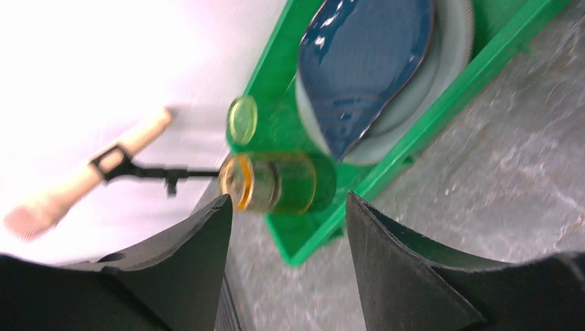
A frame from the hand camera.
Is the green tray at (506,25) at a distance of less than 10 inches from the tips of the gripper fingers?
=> Yes
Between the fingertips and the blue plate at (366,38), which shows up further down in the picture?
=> The fingertips
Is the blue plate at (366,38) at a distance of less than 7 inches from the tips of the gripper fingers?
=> No
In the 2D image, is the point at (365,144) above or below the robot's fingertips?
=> Above
